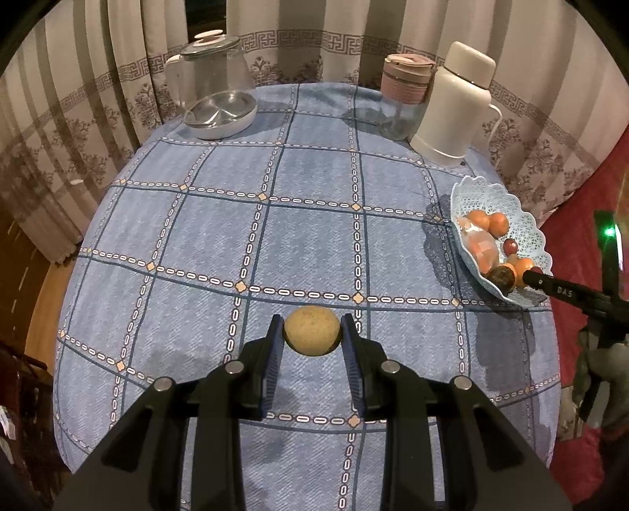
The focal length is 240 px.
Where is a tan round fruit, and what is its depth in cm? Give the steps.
Pixel: (311, 329)
Edges: (312, 305), (312, 356)
Size in the image = 356 - 305 = 51 px
Real size: about 2.6 cm
Depth = focal length * real size / size in the image = 240 * 2.6 / 51 = 12.2 cm
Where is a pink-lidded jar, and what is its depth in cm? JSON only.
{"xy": [407, 73], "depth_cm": 28.5}
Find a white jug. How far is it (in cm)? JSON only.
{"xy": [459, 100], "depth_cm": 28.0}
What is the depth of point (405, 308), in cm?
25.3
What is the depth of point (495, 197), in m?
0.314
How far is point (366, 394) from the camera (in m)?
0.069
